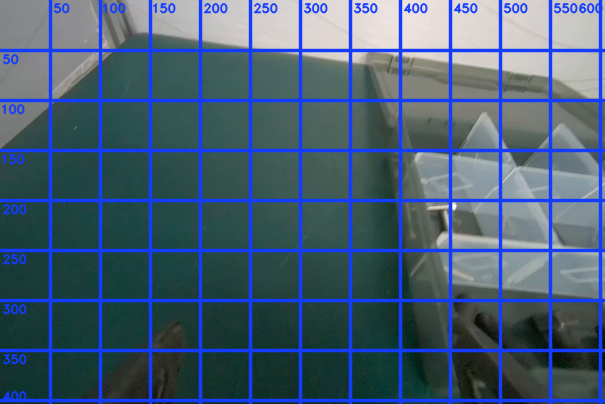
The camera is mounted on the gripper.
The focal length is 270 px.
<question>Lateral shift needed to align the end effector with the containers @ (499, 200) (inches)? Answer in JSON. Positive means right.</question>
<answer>{"right_in": 5.5}</answer>
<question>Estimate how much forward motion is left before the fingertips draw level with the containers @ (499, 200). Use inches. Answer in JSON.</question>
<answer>{"estimate_in": 4.5}</answer>
